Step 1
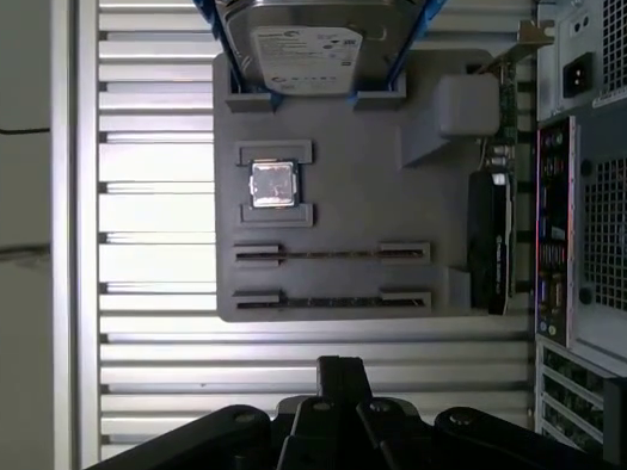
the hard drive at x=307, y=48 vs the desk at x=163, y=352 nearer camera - the hard drive
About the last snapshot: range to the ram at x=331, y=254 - 357 millimeters
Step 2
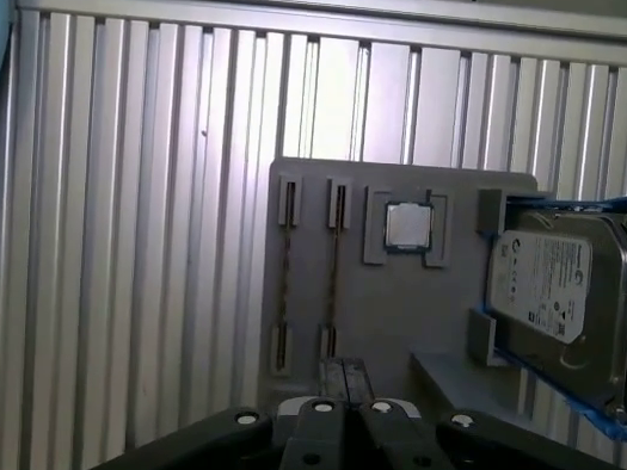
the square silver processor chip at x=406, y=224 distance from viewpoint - 348 millimeters
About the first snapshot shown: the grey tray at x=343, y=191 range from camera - 359 millimeters
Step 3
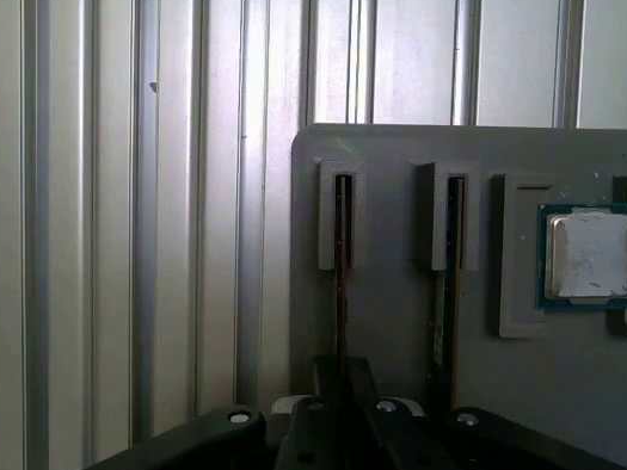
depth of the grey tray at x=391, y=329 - 171 millimeters
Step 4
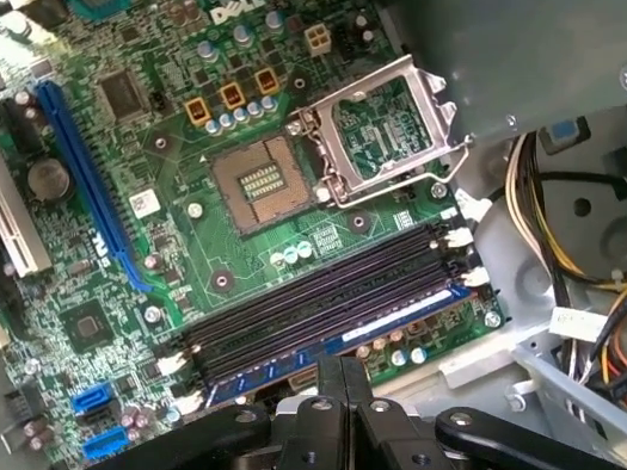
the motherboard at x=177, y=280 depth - 238 millimeters
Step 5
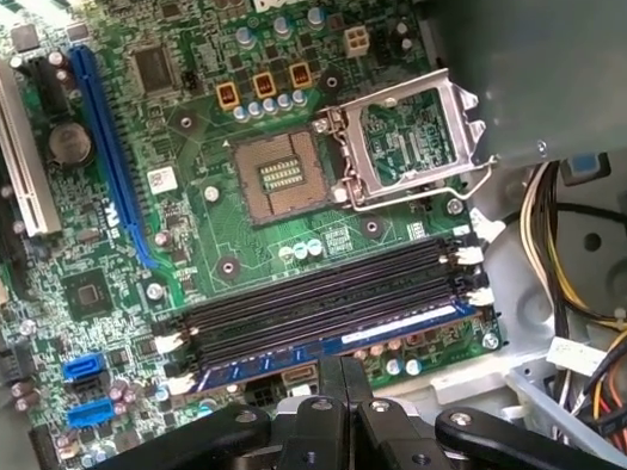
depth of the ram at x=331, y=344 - 221 millimeters
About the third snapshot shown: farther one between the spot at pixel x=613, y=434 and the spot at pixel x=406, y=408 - the spot at pixel x=613, y=434
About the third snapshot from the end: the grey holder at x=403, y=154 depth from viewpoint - 166 millimeters
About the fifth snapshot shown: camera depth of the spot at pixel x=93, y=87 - 220 millimeters
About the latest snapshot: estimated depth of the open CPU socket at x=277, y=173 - 235 millimeters
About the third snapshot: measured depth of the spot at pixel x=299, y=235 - 169 millimeters
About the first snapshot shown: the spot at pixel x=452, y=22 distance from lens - 365 millimeters
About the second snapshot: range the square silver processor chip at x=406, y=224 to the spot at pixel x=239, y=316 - 146 millimeters
